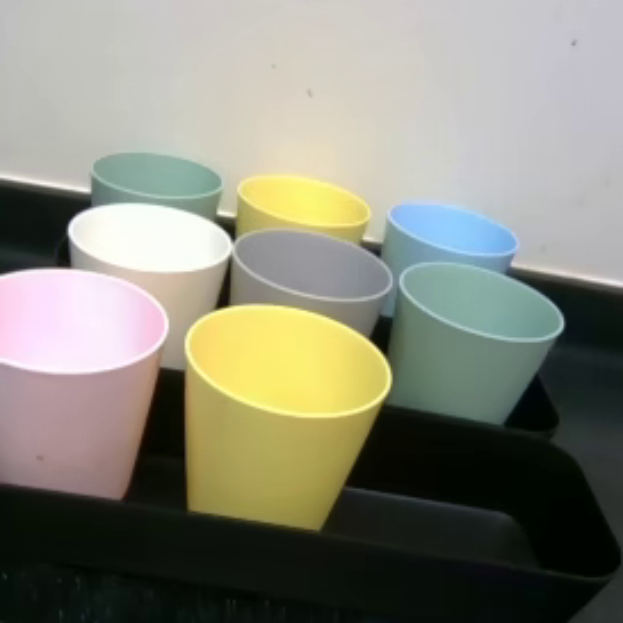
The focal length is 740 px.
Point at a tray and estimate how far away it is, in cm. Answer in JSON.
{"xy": [441, 475], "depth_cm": 34.2}
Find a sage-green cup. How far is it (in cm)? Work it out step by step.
Location: (462, 341)
Endpoints: (392, 327), (545, 356)
Span in pixels = sqrt((545 - 392)^2 + (356 - 327)^2) = 156 px
Actual span ≈ 6.7 cm
Depth = focal length * actual span / span in pixels = 740 * 6.7 / 156 = 31.8 cm
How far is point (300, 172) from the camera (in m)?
0.46
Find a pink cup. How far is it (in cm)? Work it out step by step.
Location: (60, 327)
Endpoints: (37, 487), (68, 271)
Span in pixels = sqrt((68 - 37)^2 + (487 - 271)^2) = 218 px
Actual span ≈ 8.8 cm
Depth = focal length * actual span / span in pixels = 740 * 8.8 / 218 = 29.9 cm
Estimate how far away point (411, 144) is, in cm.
44.9
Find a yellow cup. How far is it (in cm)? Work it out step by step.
Location: (288, 377)
Endpoints: (263, 521), (296, 309)
Span in pixels = sqrt((296 - 263)^2 + (521 - 309)^2) = 215 px
Actual span ≈ 8.6 cm
Depth = focal length * actual span / span in pixels = 740 * 8.6 / 215 = 29.6 cm
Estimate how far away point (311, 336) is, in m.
0.30
